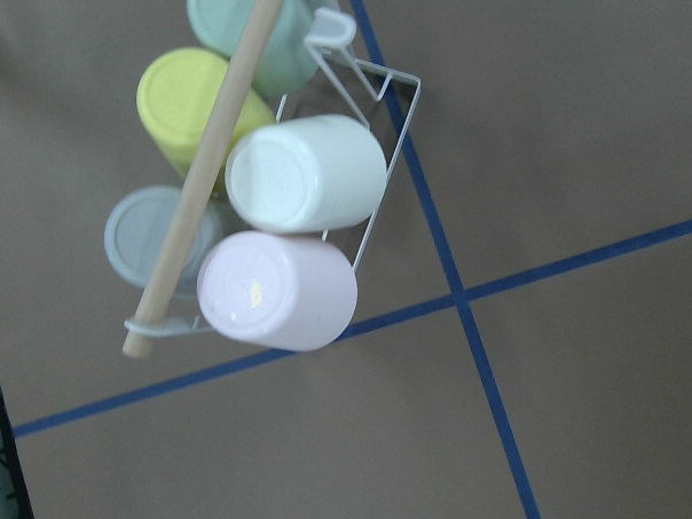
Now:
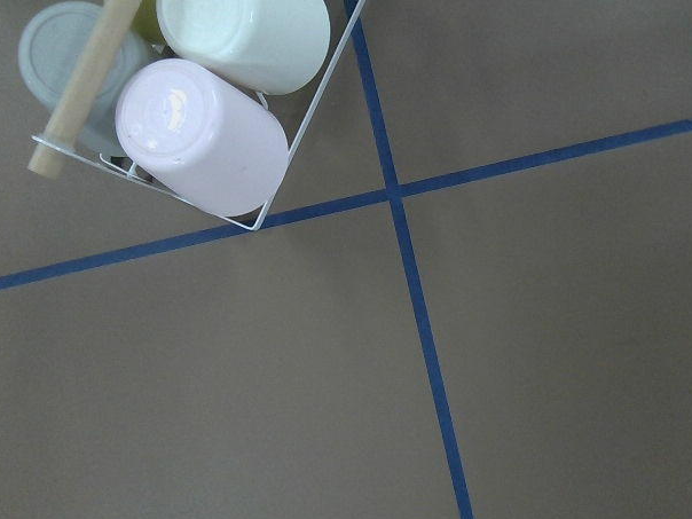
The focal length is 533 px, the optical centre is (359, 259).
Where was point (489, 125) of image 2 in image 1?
[550, 222]
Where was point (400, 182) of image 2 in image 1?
[465, 286]
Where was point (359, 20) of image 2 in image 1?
[407, 135]
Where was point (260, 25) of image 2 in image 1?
[324, 191]
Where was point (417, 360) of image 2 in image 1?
[500, 466]
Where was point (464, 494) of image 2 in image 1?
out of view
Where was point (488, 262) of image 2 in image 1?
[564, 361]
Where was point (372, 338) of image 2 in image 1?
[452, 446]
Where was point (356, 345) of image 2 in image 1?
[436, 454]
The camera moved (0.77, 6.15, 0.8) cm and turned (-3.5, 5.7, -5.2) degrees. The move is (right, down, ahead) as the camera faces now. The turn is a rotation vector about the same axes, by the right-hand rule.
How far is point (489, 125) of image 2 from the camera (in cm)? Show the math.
Match in image 1: (550, 222)
Lens distortion: small
Corrected for the turn = (550, 222) rotated by (3.5, -5.7, 5.2) degrees = (497, 205)
Parallax in y = 205 - 125 = 80 px
Pixels from centre = 205 - 259 = -54 px
Depth = (focal length * move down - pixels from centre * move ahead) / parallax = (533 * 6.15 - (-54) * 0.8) / 80 = (3277.95 - (-43.2)) / 80 = 3321.15 / 80 = 41.5 cm
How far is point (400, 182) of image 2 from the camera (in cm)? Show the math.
Match in image 1: (465, 286)
Lens distortion: small
Corrected for the turn = (465, 286) rotated by (3.5, -5.7, 5.2) degrees = (409, 260)
Parallax in y = 260 - 182 = 78 px
Pixels from centre = 260 - 259 = 1 px
Depth = (focal length * move down - pixels from centre * move ahead) / parallax = (533 * 6.15 - 1 * 0.8) / 78 = (3277.95 - 0.8) / 78 = 3277.15 / 78 = 42.0 cm
